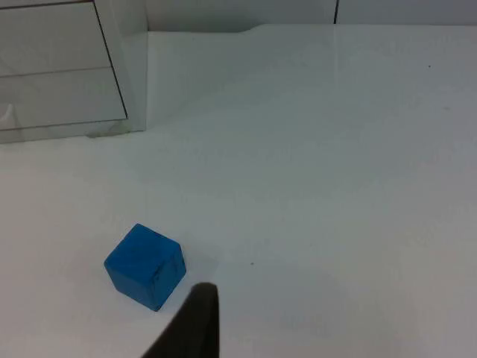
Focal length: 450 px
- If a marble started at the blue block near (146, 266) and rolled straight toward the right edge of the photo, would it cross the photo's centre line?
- yes
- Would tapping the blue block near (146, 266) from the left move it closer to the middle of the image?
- yes
